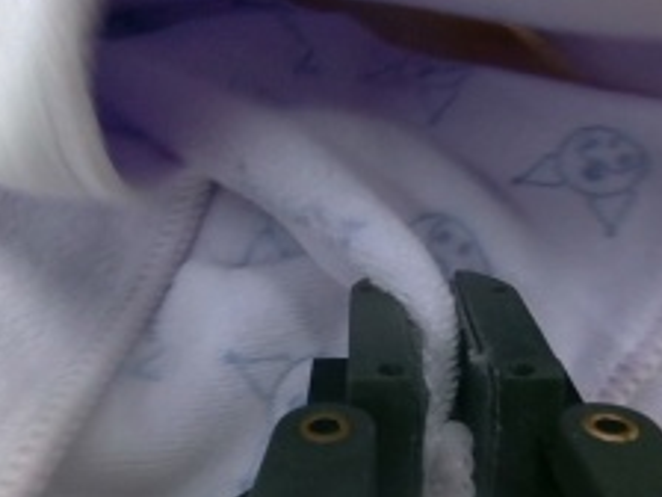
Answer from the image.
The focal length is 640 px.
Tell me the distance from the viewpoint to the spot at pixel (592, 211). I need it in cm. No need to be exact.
Approximately 14 cm.
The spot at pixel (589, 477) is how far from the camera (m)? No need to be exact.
Approximately 0.06 m.
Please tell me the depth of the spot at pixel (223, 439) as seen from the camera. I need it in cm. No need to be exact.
Approximately 13 cm.
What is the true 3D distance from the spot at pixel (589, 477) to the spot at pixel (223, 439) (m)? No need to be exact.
Approximately 0.09 m.
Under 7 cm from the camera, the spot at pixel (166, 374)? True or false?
False.
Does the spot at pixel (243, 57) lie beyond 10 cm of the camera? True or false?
True.
